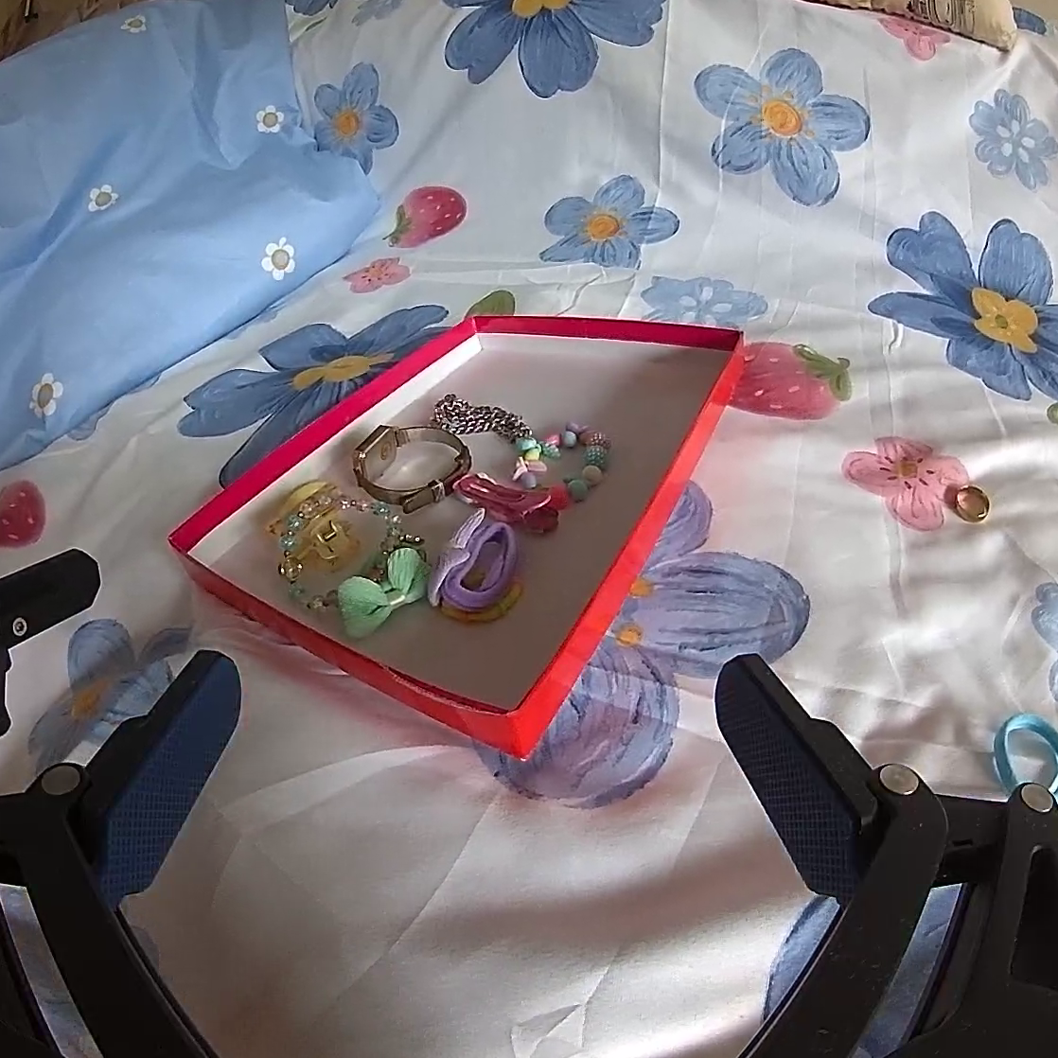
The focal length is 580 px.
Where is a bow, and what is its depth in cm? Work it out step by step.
Location: (364, 601)
Edges: (342, 617), (425, 562)
Apparent span = √((425 − 342)² + (617 − 562)²) = 100 px
Actual span ≈ 4.2 cm
Distance = focal length × actual span / apparent span = 580 × 4.2 / 100 = 24.4 cm
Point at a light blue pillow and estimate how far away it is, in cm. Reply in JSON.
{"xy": [122, 191], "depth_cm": 62.7}
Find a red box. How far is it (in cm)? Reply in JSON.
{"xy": [496, 682], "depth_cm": 19.7}
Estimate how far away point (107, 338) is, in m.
0.52
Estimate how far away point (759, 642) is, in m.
0.20
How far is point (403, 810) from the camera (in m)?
0.16
